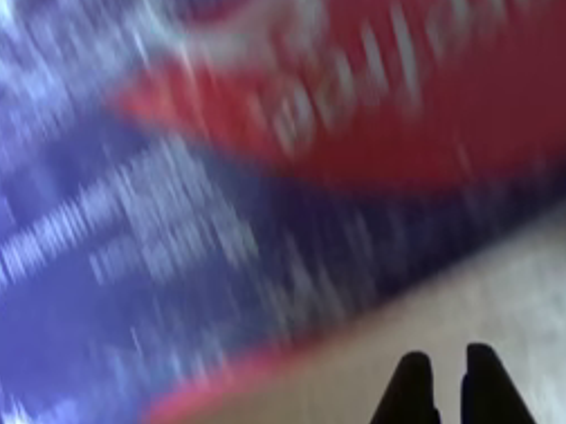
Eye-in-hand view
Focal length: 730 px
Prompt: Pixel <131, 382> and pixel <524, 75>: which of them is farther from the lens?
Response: pixel <131, 382>

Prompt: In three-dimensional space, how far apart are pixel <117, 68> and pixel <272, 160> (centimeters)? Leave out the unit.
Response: 2.0

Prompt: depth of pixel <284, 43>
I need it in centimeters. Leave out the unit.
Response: 7.4

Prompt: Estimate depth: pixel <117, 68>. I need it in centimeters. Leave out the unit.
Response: 8.3

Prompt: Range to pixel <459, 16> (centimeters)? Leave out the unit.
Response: 6.7

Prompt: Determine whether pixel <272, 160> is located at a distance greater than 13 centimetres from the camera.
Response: No.

